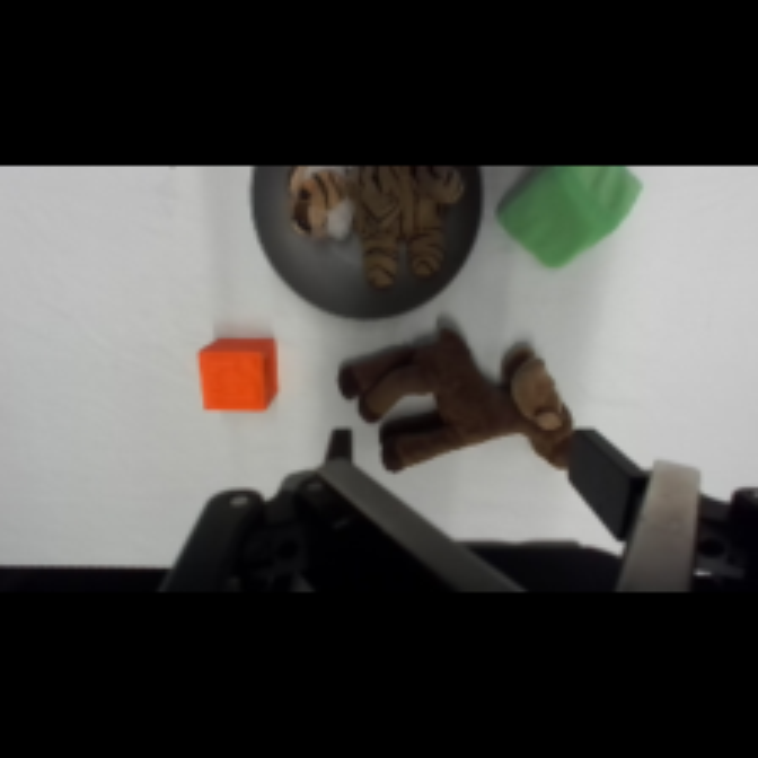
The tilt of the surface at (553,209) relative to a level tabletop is 38°.
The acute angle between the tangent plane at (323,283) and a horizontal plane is 57°.
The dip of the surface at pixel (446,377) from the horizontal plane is 15°.
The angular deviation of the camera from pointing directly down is 17°.
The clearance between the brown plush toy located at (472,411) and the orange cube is 6.0 cm.
